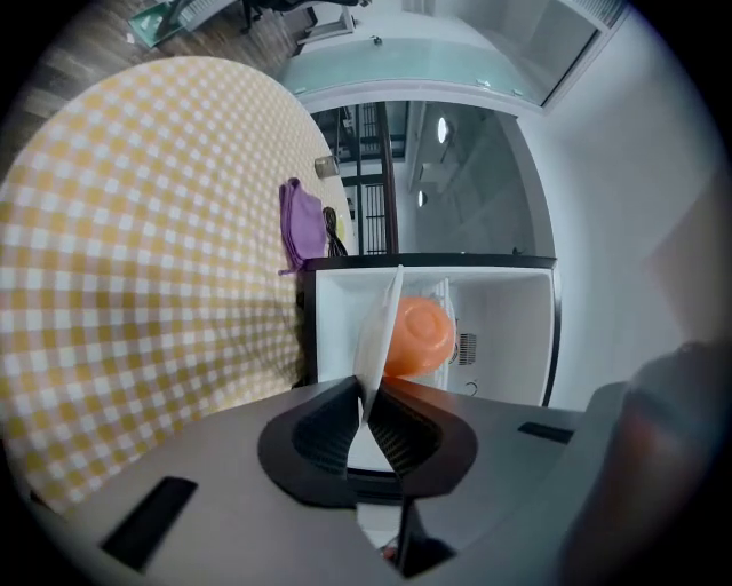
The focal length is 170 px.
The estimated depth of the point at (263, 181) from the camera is 19.2 cm.
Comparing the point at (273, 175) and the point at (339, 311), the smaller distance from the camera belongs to the point at (273, 175).
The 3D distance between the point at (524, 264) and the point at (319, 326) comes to 34.6 cm.
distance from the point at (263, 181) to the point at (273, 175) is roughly 3.0 cm
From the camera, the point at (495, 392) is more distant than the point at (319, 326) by 8.0 cm.
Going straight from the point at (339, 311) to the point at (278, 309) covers 14.2 cm.
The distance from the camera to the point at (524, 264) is 21.8 cm.
